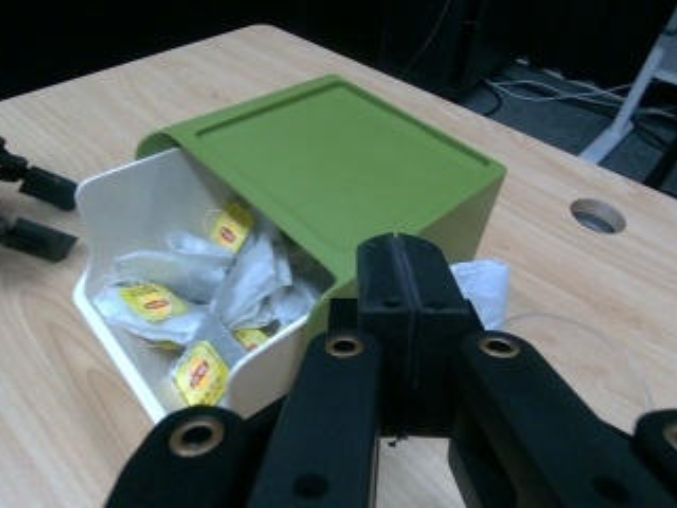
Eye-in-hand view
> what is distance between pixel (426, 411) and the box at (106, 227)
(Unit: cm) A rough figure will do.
Going straight from pixel (426, 411) to the box at (106, 227) covers 22 cm.
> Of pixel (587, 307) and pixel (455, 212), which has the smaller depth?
Of pixel (455, 212) and pixel (587, 307), the one nearer the lens is pixel (455, 212).
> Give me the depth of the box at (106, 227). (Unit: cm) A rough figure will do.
The box at (106, 227) is at a depth of 25 cm.
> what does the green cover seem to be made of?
smooth green plastic
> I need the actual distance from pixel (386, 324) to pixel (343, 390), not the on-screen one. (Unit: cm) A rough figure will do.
Measured in 3D, the distance from pixel (386, 324) to pixel (343, 390) is 2 cm.
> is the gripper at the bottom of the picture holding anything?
no, its fingers look closed with nothing visible between them.
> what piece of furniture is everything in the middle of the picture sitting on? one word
table
